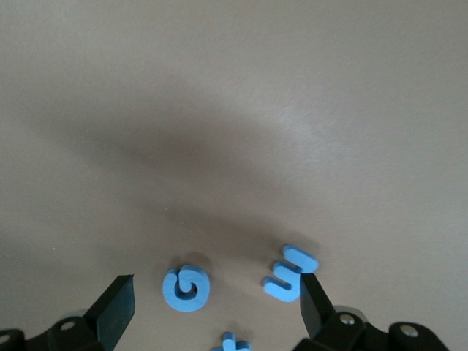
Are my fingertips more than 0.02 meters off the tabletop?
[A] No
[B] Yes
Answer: B
